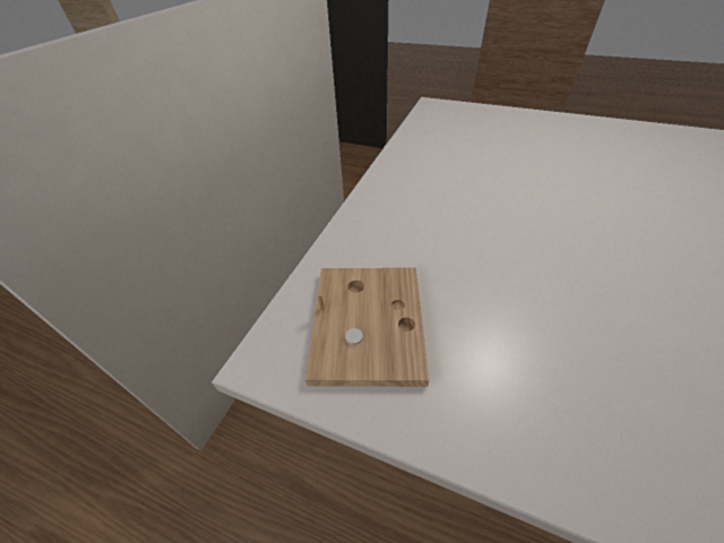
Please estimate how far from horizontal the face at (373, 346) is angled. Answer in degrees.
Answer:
around 0 deg
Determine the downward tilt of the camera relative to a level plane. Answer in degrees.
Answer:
around 46 deg
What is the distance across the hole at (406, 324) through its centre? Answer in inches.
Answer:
around 1 in
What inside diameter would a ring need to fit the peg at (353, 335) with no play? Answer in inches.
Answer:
around 1 in
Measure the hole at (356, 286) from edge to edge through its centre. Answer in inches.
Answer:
around 1 in
